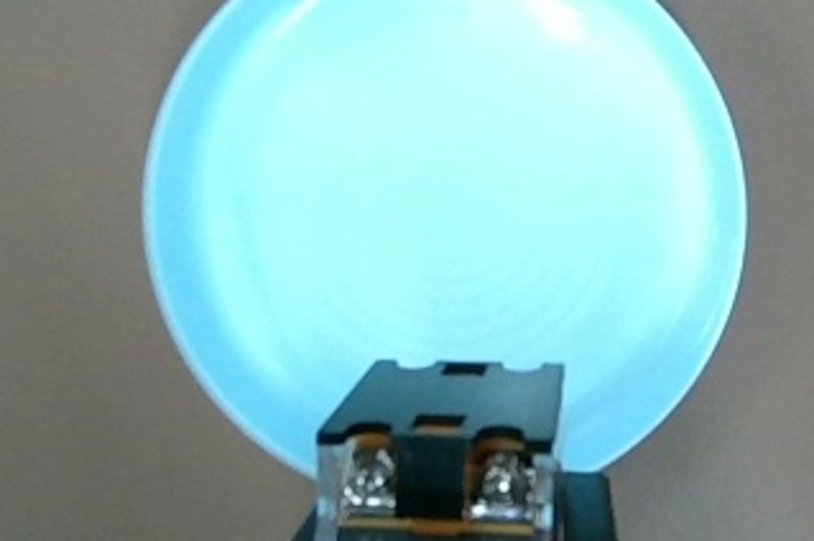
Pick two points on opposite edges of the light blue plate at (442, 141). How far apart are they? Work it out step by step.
Physical size ≈ 18.6 cm
Edge pixels: (146, 197), (743, 187)
Apparent size = √((743 - 146)² + (197 - 187)²) = 597 px
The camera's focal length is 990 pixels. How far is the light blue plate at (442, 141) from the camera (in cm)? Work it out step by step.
Distance from the camera = focal length × physical size / apparent size = 990 × 18.6 / 597 = 30.8 cm
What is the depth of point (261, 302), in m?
0.324
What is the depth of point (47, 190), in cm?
32.6
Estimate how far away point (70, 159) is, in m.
0.325
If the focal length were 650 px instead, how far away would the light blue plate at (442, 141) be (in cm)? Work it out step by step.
Distance from the camera = focal length × physical size / apparent size = 650 × 18.6 / 597 = 20.3 cm
